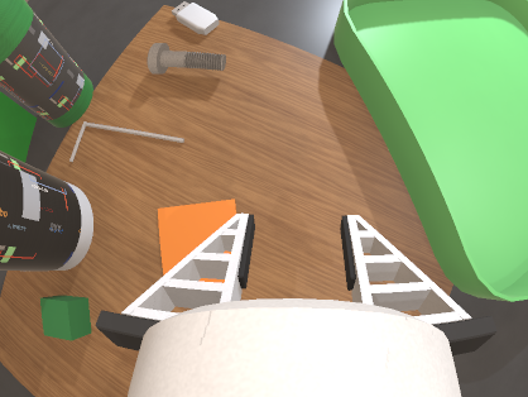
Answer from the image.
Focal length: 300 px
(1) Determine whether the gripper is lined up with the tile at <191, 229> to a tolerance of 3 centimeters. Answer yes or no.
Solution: no
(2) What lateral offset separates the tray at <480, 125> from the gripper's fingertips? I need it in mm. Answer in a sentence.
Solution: The lateral move that lines the hand up with the tray at <480, 125> is 147 millimeters right.
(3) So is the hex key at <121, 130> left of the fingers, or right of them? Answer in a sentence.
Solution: Relative to the end effector, the hex key at <121, 130> falls on the left.
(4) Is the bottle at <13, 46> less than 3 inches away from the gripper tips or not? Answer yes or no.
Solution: no
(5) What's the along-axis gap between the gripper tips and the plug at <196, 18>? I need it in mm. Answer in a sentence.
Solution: The approach-axis offset between the TCP and the plug at <196, 18> is 156 millimeters.
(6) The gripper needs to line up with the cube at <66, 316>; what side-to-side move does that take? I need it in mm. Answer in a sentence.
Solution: Taken left-right from the claw, the cube at <66, 316> is located 134 millimeters left.
